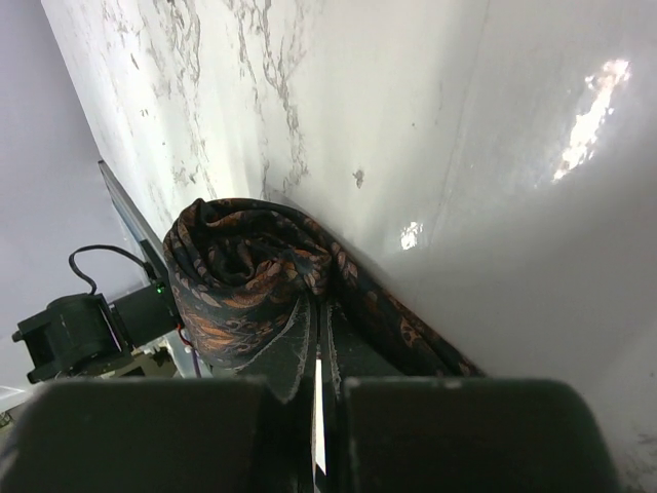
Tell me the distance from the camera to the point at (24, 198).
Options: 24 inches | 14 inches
24 inches
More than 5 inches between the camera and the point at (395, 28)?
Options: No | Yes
No
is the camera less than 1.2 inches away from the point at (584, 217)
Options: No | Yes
No
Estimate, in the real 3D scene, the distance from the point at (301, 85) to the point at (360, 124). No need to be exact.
1 inch
